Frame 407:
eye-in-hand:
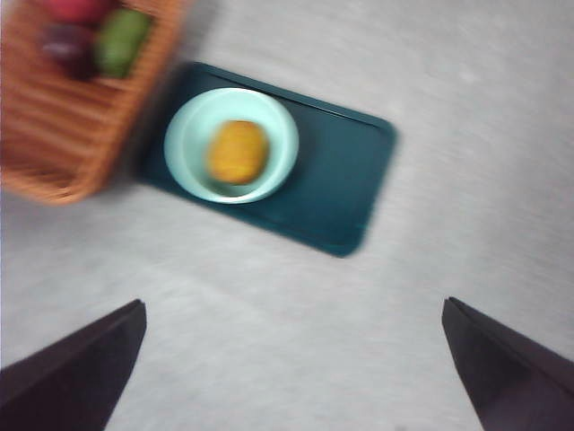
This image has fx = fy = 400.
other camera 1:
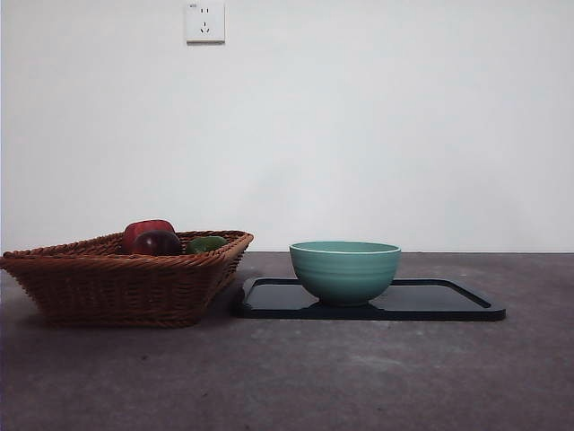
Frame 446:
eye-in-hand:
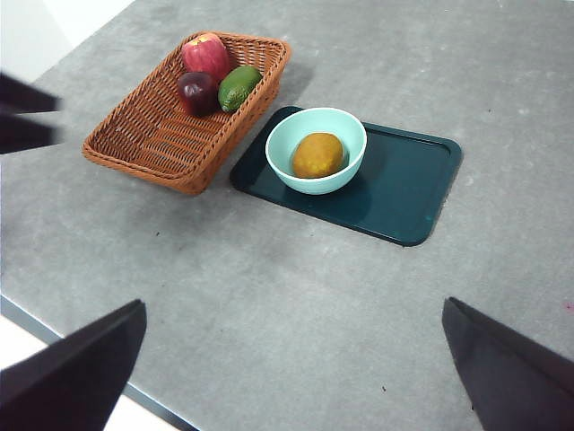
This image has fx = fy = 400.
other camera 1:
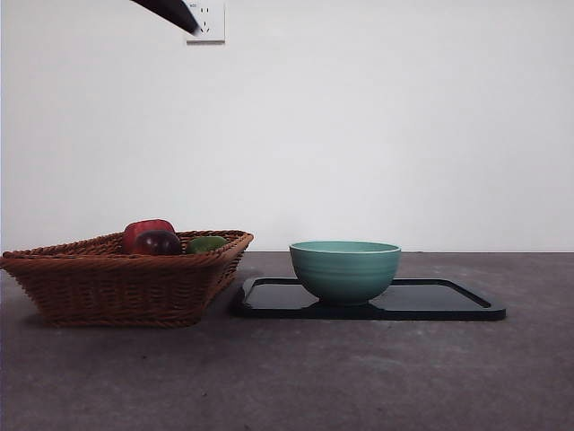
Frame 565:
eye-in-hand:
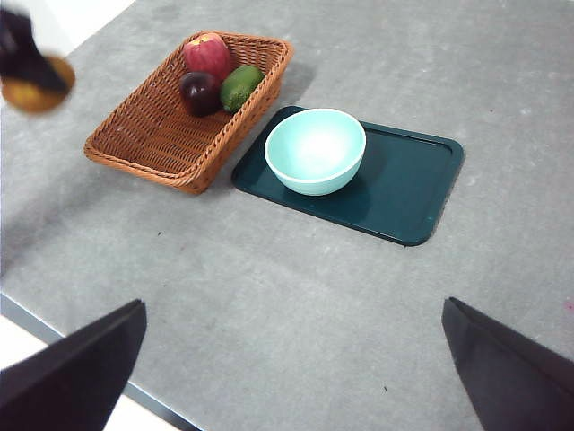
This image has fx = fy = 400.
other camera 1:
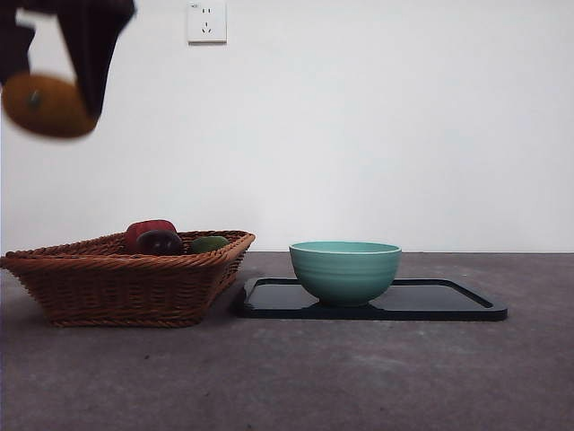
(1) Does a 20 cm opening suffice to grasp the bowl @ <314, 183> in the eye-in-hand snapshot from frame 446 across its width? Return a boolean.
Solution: true
